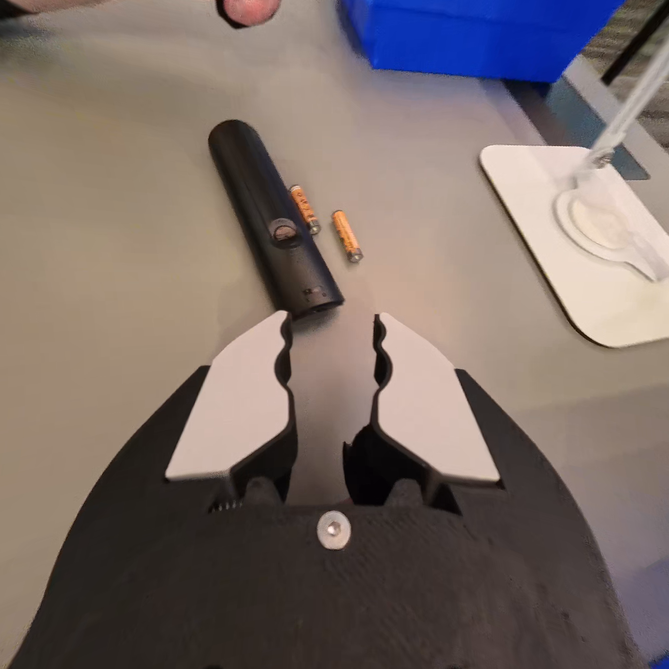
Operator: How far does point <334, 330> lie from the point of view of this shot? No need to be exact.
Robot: It's about 19 centimetres away.
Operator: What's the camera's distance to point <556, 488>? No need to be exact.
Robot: About 6 centimetres.
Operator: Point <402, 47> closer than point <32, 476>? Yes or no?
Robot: no
